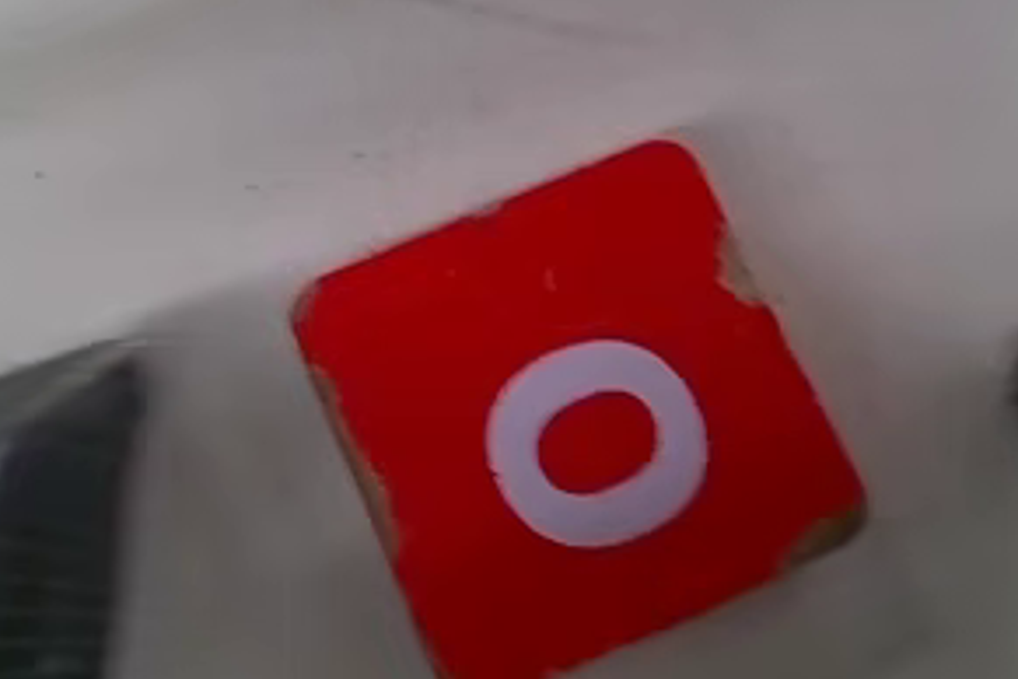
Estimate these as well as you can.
- Find the true width of the red block.
- approximately 0.031 meters
